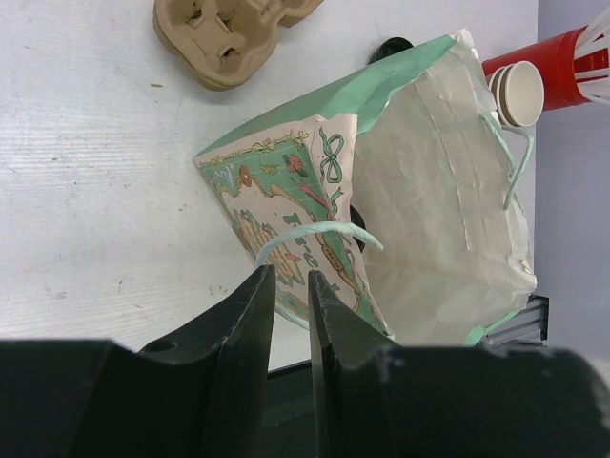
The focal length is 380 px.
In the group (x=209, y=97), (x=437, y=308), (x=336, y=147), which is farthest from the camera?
(x=209, y=97)

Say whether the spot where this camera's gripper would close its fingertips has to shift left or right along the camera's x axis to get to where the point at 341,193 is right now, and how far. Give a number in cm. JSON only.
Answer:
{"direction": "right", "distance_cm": 2.6}

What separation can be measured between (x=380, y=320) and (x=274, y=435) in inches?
13.51

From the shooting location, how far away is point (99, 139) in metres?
0.368

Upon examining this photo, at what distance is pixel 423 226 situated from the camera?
364 millimetres

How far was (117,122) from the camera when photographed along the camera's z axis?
0.375 metres

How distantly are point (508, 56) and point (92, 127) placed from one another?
0.611 metres

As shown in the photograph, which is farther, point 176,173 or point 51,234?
point 176,173

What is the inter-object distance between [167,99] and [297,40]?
7.24 inches

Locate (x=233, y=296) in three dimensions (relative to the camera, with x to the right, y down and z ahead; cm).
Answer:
(-2.0, 1.8, 11.0)

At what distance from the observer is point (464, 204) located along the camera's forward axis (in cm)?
31.6

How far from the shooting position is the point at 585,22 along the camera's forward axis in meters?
0.696

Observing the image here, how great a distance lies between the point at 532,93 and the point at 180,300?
543 mm

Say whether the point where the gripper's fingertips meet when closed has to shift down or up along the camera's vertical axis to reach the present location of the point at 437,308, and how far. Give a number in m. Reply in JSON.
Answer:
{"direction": "down", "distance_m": 0.050}

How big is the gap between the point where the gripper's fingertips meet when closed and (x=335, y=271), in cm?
11.0

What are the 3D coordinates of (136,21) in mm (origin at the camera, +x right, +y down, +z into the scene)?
(-169, -215, 376)

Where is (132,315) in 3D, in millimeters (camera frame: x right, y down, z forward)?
(-181, 87, 394)

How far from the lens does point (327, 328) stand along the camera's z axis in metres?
0.087

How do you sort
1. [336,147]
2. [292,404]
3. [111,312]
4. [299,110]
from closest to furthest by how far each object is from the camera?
1. [336,147]
2. [299,110]
3. [111,312]
4. [292,404]

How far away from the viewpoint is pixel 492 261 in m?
0.312

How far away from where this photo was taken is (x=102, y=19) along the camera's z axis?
1.185 feet

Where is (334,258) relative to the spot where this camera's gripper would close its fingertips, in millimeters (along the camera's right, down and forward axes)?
(25, -1, 98)

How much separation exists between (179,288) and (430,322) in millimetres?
265

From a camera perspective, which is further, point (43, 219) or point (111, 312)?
point (111, 312)

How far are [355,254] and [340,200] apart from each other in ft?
0.106

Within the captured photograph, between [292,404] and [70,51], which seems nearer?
[70,51]

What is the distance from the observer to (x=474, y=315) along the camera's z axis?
0.991 ft
